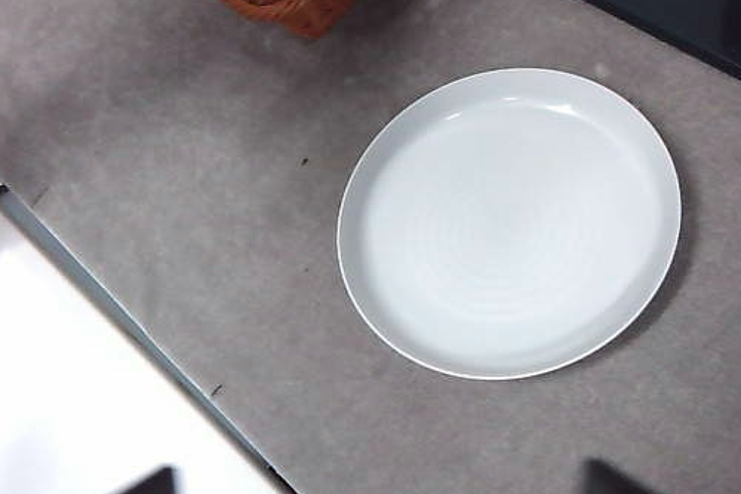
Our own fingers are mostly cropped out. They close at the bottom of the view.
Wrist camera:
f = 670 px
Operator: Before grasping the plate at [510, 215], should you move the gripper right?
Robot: yes
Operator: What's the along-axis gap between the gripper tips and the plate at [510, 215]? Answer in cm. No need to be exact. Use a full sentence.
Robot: The plate at [510, 215] lies ahead of the gripper tips, along the gripper axis, by 27 centimeters.
